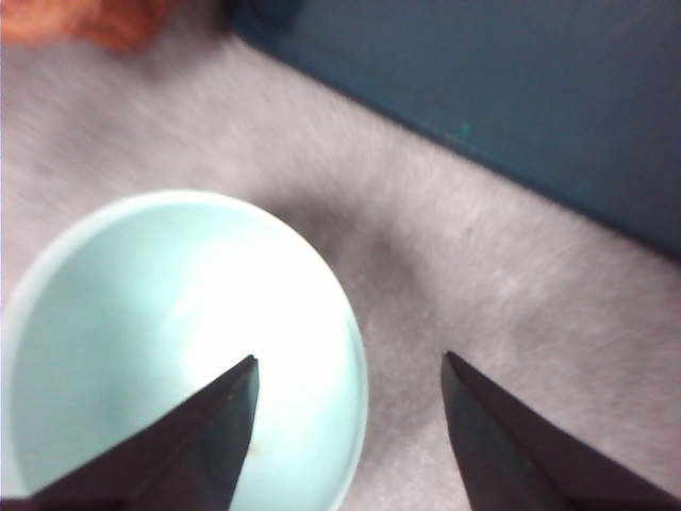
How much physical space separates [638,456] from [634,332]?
0.043m

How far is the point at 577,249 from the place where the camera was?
182 millimetres

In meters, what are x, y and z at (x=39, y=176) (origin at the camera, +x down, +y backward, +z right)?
(-0.037, -0.229, -0.147)

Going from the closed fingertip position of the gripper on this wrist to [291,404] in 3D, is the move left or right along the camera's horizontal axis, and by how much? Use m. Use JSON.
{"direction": "left", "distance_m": 0.024}

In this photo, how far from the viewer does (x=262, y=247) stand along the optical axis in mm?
180

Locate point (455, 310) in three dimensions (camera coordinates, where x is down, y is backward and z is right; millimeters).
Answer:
(22, -186, 42)

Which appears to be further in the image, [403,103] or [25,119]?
[25,119]

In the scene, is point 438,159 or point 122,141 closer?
point 438,159

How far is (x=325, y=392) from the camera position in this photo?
0.184 m

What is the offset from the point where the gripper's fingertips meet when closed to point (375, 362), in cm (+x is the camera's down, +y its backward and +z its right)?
(1.3, -6.7, 0.9)

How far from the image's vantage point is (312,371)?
0.190 meters

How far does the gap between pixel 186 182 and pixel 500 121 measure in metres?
0.137

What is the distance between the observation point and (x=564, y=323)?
0.179 meters

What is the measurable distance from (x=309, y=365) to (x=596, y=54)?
166mm

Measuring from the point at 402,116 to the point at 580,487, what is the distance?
15.8 centimetres

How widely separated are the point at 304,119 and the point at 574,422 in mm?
160

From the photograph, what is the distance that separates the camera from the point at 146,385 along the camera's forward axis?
19.5 centimetres

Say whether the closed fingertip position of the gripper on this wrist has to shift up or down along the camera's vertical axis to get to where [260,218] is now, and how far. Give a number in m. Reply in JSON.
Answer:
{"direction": "up", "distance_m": 0.040}

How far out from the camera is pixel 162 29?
229mm

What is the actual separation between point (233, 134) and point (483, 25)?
11.6cm

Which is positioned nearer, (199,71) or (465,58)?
(465,58)

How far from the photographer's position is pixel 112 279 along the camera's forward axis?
0.173 m

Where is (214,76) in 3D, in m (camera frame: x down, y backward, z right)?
(-0.082, -0.221, -0.062)

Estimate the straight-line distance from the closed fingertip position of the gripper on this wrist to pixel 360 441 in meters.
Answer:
0.038

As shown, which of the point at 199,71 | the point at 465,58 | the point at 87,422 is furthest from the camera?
the point at 199,71

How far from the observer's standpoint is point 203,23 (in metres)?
0.226

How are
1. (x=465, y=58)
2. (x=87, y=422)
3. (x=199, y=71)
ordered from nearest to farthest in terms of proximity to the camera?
1. (x=87, y=422)
2. (x=465, y=58)
3. (x=199, y=71)
